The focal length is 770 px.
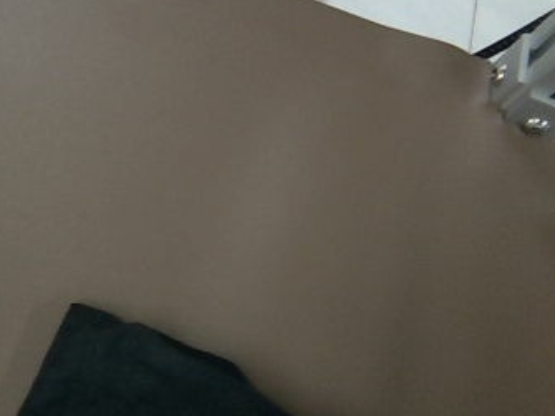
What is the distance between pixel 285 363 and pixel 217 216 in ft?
0.191

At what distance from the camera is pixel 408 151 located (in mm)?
325

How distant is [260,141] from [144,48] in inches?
2.37

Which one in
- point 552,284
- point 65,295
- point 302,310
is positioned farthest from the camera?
point 552,284

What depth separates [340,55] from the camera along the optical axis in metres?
0.331

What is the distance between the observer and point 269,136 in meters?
0.308

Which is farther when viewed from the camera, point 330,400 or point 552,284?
point 552,284

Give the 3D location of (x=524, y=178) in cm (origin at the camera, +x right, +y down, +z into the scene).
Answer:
(10.1, -1.3, 33.3)

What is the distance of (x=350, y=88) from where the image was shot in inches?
12.89

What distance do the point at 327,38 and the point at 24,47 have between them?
5.04 inches

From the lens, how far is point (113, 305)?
0.882ft

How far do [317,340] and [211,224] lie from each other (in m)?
0.056

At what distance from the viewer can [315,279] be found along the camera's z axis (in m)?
0.294

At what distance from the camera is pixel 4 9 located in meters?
0.292

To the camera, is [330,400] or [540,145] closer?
[330,400]

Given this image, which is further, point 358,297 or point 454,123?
point 454,123

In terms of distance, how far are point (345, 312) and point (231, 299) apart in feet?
0.141

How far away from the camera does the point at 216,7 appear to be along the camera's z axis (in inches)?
12.64

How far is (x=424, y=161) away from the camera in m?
0.325

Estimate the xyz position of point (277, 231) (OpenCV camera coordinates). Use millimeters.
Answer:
(0, 9, 296)

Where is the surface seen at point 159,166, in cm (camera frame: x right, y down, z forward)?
(-4.5, -1.6, 29.1)

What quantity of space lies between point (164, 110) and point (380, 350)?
12.1 cm

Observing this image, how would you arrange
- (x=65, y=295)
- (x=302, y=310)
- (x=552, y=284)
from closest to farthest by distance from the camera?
(x=65, y=295) < (x=302, y=310) < (x=552, y=284)
